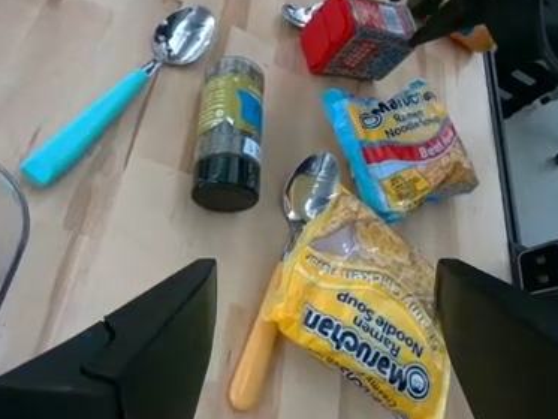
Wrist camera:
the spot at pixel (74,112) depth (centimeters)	31.3
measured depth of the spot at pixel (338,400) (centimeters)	32.3
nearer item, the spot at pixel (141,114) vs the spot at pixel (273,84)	spot at pixel (141,114)
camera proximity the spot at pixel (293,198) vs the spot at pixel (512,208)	spot at pixel (293,198)
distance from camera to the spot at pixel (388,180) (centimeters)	38.2
